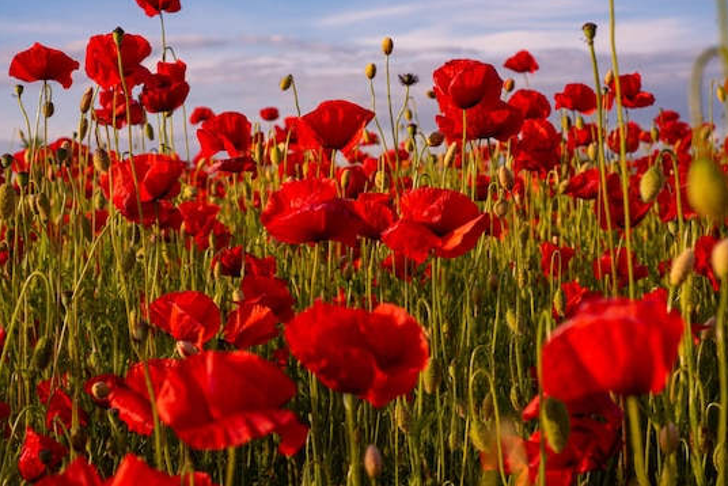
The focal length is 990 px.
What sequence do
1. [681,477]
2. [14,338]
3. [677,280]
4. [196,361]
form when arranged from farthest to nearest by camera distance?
[14,338] → [681,477] → [677,280] → [196,361]

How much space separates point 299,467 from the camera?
92.5 inches

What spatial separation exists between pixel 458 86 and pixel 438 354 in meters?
0.69

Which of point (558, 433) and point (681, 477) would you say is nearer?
point (558, 433)

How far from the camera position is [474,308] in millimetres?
2838

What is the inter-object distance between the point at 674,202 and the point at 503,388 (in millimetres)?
826

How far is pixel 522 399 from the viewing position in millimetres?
2026

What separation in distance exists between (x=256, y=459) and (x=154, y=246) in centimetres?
124

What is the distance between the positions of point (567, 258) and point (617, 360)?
80.0 inches

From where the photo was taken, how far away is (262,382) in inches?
43.4

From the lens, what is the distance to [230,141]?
10.5ft

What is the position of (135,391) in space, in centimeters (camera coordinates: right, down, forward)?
(-34, 22, 148)

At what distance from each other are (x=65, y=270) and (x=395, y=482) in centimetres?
200

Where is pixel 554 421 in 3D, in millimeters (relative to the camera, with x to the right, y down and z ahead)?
(229, 215, 1196)

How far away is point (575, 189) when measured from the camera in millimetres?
3001

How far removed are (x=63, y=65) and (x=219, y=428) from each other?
2395 millimetres

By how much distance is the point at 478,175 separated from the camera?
3716 millimetres

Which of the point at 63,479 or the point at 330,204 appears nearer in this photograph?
the point at 63,479

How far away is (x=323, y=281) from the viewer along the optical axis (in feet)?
9.86

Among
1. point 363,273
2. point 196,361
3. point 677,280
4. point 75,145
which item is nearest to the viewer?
point 196,361

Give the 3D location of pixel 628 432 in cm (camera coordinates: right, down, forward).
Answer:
(52, 37, 197)

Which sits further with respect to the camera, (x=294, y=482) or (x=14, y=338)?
(x=14, y=338)

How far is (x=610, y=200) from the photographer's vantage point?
8.62 ft
